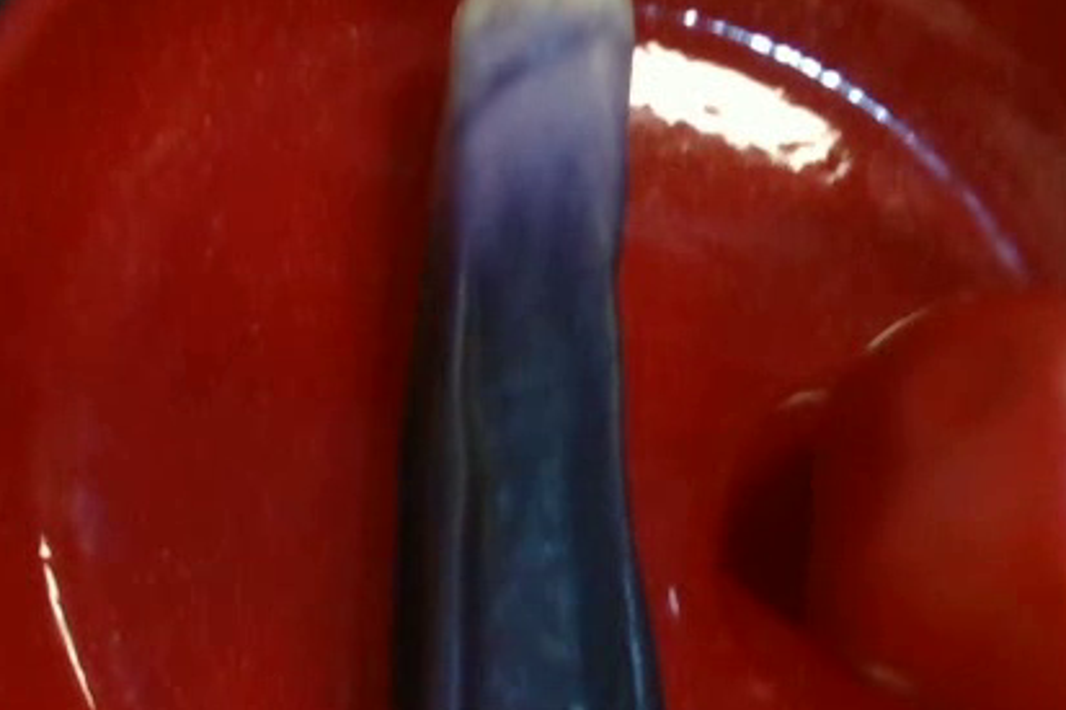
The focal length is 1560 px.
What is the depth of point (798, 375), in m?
0.279
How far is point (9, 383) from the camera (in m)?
0.250
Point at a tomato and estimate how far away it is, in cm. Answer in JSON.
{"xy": [984, 538], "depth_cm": 22.7}
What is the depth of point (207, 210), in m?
0.269
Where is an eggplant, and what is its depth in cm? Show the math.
Position in the image: (535, 592)
Edge pixels: (401, 522), (627, 510)
Span in pixels = √((627 − 401)² + (522 − 510)²) = 226 px
Physical span ≈ 3.5 cm
Depth = focal length × physical span ÷ span in pixels = 1560 × 3.5 ÷ 226 = 24.2 cm
